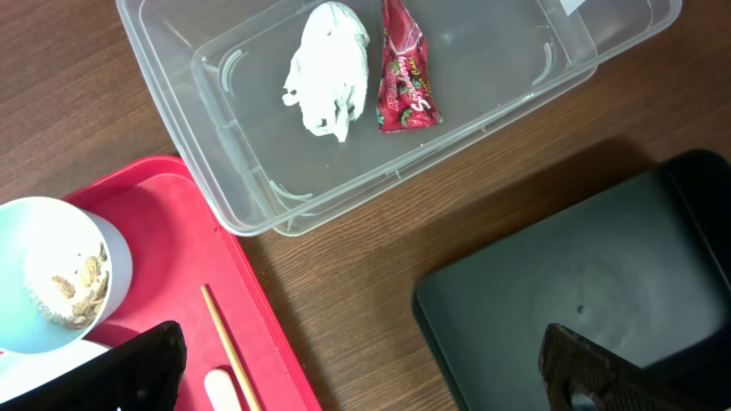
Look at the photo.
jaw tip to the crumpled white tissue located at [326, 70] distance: 0.250 metres.
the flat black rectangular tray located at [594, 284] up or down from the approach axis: Down.
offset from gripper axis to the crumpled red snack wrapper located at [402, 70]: Right by 0.032 metres, then up by 0.045 metres.
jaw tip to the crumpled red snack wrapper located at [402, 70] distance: 0.265 metres.
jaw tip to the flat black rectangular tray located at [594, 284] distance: 0.302 metres.
